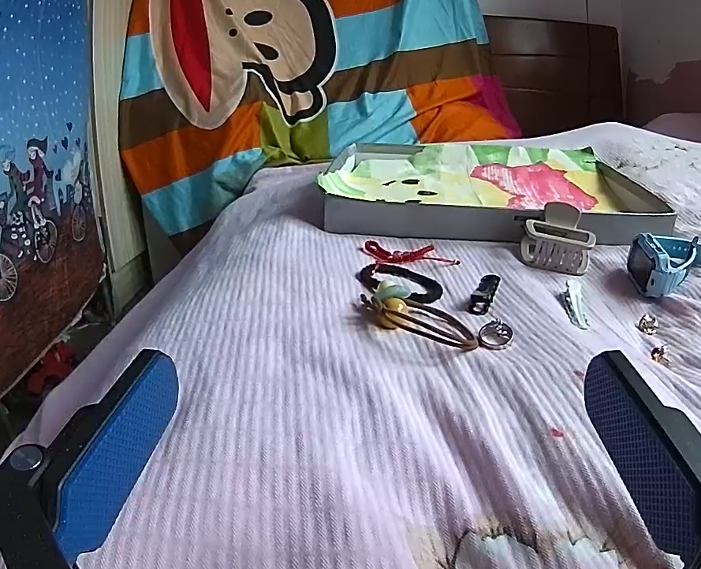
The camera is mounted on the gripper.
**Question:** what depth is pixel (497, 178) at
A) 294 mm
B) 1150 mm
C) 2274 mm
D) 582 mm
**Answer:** D) 582 mm

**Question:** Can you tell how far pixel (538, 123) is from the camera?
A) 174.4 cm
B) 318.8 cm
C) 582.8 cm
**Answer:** A) 174.4 cm

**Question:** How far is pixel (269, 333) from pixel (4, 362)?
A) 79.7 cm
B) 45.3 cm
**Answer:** A) 79.7 cm

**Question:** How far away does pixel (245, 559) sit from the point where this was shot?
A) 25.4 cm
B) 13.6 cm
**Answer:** B) 13.6 cm

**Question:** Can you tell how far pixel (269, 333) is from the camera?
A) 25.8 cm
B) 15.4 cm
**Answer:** A) 25.8 cm

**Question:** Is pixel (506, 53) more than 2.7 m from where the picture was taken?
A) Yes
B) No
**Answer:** B) No

